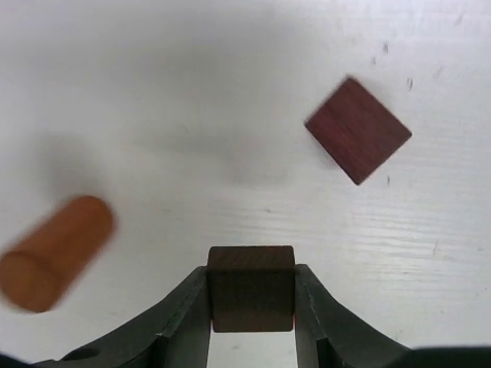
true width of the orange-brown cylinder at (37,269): 0.026m.
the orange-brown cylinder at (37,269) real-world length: 0.061m.
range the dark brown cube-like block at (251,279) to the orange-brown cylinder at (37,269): 0.084m.
